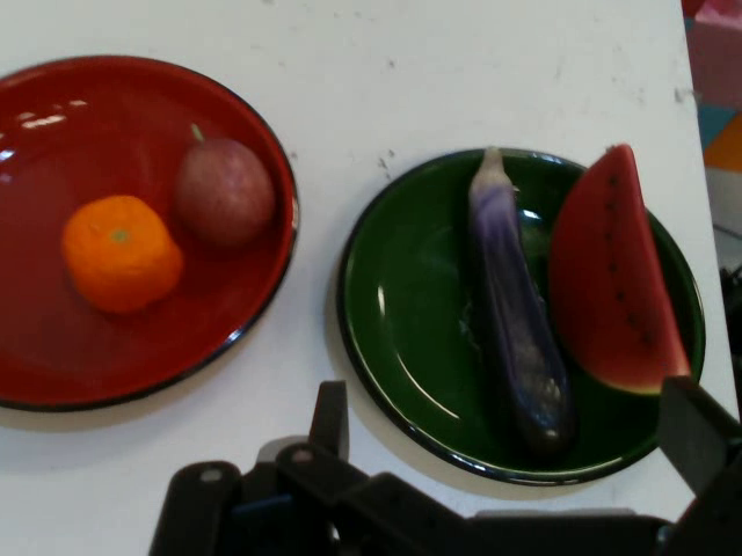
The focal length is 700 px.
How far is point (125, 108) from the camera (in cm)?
48.9
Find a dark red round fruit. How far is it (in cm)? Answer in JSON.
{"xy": [224, 190], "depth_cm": 41.5}
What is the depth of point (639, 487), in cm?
41.3
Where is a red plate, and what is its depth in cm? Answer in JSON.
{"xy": [46, 336], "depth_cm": 41.8}
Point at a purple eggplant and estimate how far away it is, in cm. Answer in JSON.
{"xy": [517, 313], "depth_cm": 41.7}
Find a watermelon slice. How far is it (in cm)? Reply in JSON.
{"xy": [613, 278], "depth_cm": 40.0}
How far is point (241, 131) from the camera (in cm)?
46.9
